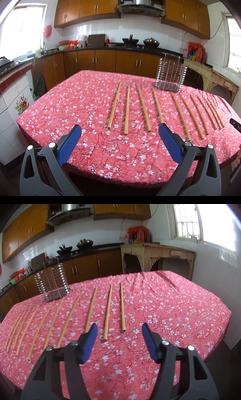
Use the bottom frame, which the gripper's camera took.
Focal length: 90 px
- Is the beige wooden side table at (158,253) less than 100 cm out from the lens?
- Yes
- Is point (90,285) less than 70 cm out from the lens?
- Yes
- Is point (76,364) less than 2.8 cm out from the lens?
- No
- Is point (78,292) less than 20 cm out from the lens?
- No
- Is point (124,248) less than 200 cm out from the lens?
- Yes
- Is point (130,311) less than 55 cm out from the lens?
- Yes
